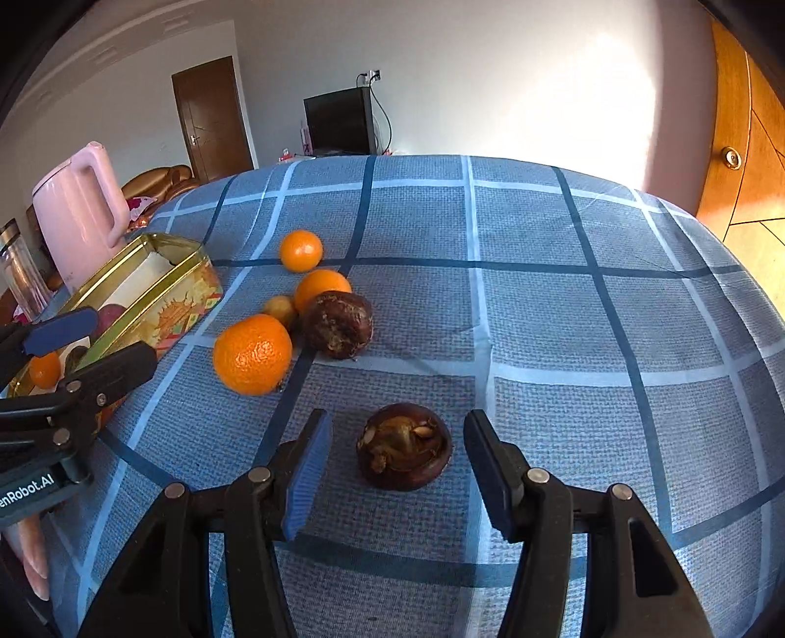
gripper opening for the dark brown fruit at (404, 445) (centimeters): 4.0
closest to lens, the big orange at (253, 355) or the blue checked tablecloth at (540, 314): big orange
